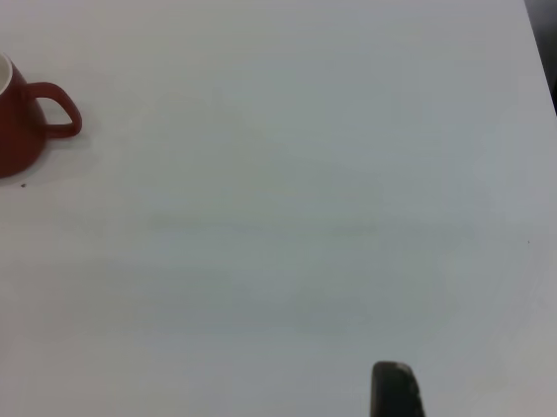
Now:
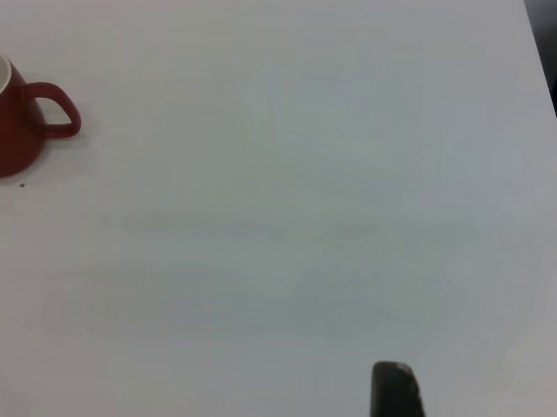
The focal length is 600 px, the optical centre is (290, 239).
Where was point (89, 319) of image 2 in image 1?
[89, 319]
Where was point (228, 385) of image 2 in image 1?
[227, 386]
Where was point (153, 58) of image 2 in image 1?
[154, 59]
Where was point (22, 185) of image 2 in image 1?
[23, 185]
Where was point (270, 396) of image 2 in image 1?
[270, 397]
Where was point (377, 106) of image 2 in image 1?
[377, 107]
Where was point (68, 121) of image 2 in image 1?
[69, 121]
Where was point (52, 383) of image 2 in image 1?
[53, 383]
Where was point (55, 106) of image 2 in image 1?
[57, 106]
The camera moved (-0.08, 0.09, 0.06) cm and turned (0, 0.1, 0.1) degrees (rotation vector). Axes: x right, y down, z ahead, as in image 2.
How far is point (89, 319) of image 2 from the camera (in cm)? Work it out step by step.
Match in image 1: (89, 319)
Lens distortion: small
Without the rotation = (89, 319) rotated by (0, -0.1, -0.1) degrees = (88, 319)
Parallax in x = 88 - 89 = -1 px, too small to triangulate
Depth by eye: about 48.7 cm
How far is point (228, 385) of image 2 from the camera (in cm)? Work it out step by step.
Match in image 1: (227, 386)
Lens distortion: small
Without the rotation = (227, 386) rotated by (0, -0.1, -0.1) degrees = (226, 386)
Parallax in x = 226 - 228 = -2 px, too small to triangulate
Depth by eye: about 46.4 cm
